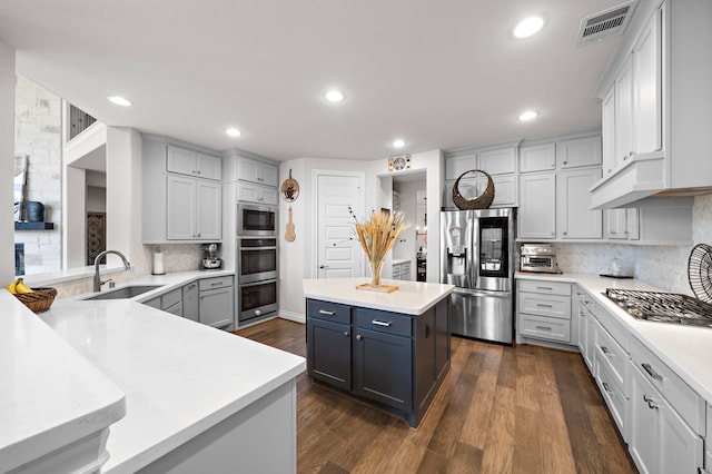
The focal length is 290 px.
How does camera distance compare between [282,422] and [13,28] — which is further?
[13,28]

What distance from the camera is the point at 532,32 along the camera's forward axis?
174 cm

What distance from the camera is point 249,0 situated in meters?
1.51

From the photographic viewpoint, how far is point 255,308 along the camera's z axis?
14.1 feet

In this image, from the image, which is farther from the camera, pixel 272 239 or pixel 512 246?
pixel 272 239

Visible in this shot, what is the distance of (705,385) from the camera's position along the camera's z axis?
968 millimetres

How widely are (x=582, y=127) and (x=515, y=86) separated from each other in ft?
4.97

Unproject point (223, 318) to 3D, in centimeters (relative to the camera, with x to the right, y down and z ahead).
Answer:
(-177, 109, 384)

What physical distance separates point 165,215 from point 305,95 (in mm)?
2389

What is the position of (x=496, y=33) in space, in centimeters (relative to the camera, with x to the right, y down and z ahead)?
(86, -124, 176)

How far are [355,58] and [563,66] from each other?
1.51m

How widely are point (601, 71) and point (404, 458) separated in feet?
9.93

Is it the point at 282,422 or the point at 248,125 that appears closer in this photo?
the point at 282,422

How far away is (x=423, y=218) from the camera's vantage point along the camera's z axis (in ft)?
21.4

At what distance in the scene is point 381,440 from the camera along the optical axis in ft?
6.24

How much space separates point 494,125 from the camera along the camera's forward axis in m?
3.17

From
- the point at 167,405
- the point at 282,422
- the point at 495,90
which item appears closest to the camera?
the point at 167,405

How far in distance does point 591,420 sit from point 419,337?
1400mm

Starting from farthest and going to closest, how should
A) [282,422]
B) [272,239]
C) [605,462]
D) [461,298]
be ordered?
[272,239] → [461,298] → [605,462] → [282,422]

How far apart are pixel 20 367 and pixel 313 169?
4103mm

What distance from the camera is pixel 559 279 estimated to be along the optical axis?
3191mm

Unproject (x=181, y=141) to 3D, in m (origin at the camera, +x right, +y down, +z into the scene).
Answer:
(-2.24, -1.22, 3.71)

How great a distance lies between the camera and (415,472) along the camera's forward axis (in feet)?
5.40
